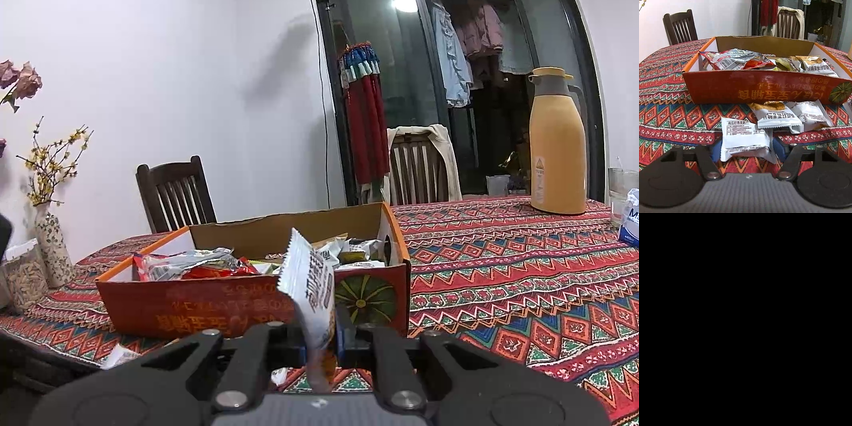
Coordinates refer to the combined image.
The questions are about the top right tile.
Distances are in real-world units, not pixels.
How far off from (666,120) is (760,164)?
0.583 feet

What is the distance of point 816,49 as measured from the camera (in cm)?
30.9

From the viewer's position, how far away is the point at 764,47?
0.34m

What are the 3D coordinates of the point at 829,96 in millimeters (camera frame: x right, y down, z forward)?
(158, -20, 192)

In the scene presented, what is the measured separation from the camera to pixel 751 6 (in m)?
1.31

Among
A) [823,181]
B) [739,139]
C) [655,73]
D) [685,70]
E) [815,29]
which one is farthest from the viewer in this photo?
[815,29]

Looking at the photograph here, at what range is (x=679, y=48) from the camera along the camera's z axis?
1.617 feet

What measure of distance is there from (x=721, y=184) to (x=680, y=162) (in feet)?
0.12

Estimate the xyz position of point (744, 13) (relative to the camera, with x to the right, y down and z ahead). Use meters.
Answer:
(-0.034, -1.355, 1.407)

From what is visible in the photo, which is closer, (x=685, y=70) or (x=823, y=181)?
(x=823, y=181)

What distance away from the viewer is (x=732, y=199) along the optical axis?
4.1cm

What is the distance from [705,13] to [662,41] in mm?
953

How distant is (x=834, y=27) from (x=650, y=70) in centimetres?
401.8

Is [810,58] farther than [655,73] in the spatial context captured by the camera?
No

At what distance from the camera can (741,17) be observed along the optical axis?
1.45 metres

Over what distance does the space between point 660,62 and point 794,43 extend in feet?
1.69

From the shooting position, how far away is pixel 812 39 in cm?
282.4

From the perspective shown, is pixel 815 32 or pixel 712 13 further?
pixel 815 32

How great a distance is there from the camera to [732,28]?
1.55 metres

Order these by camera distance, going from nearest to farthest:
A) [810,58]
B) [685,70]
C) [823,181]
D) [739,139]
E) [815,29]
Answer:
[823,181] → [739,139] → [685,70] → [810,58] → [815,29]

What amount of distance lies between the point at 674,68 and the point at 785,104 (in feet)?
1.16

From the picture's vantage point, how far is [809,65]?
20.1cm

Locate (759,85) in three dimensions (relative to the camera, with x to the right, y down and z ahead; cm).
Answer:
(2.1, -3.1, 18.2)
